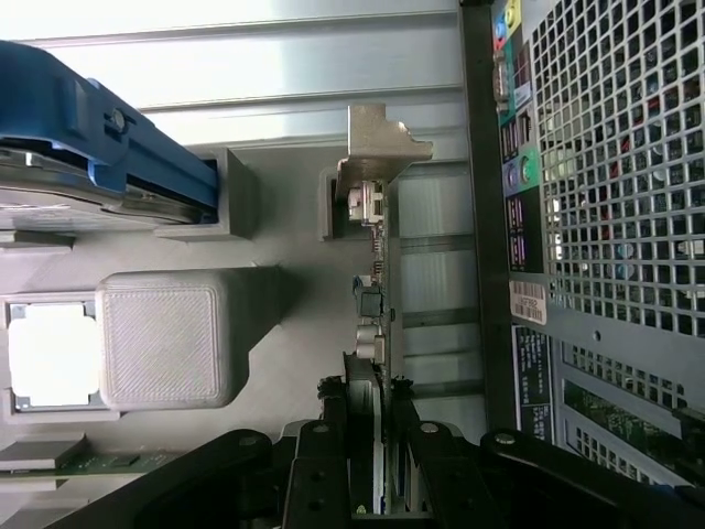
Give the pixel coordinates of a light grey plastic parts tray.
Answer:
[288,365]

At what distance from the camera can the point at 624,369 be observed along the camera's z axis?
0.14m

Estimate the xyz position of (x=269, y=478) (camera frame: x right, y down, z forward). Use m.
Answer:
(-0.018, 0.047, 0.096)

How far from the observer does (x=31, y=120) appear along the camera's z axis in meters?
0.07

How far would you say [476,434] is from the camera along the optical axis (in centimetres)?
23.5

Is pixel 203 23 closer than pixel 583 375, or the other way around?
pixel 583 375

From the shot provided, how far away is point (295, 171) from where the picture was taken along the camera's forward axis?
0.745 feet

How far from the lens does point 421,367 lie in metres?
0.23

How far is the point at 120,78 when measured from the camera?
23.0 cm

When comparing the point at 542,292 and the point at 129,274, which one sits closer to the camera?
the point at 129,274

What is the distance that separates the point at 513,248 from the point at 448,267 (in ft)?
0.12

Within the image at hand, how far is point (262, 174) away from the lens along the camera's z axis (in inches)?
8.93

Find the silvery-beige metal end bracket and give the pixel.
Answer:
[369,154]

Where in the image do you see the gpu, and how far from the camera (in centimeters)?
(375, 299), 16.1 centimeters

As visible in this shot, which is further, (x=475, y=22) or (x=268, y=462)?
(x=475, y=22)

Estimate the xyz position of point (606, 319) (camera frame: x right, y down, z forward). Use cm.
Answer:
(8.4, 1.6, 14.2)

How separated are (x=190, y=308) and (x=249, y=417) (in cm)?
16.0

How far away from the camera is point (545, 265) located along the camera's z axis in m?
0.18

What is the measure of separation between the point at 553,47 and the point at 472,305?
0.13m

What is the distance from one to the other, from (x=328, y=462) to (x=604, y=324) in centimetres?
10.7
